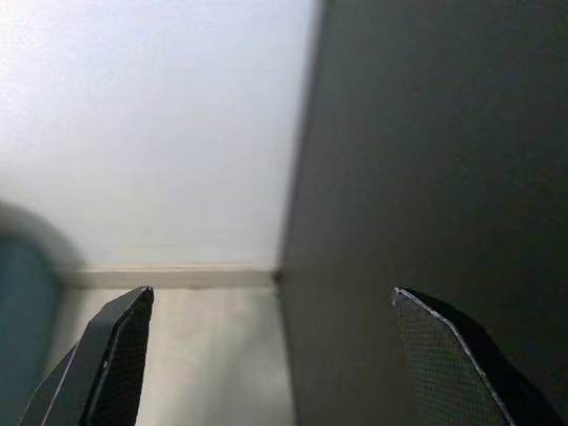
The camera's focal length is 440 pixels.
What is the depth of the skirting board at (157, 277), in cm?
90.7
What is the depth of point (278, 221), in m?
0.764
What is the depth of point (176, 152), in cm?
63.1
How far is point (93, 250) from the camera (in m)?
0.840
